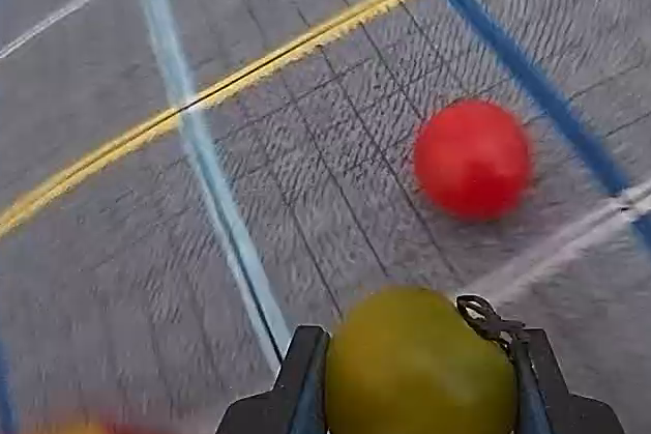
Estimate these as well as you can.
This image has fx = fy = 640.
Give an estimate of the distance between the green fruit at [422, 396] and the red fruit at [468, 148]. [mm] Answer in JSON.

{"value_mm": 73}

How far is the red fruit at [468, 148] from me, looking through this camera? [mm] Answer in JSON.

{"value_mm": 159}

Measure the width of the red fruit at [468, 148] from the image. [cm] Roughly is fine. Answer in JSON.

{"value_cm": 3}

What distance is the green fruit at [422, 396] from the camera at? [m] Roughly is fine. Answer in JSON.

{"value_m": 0.10}

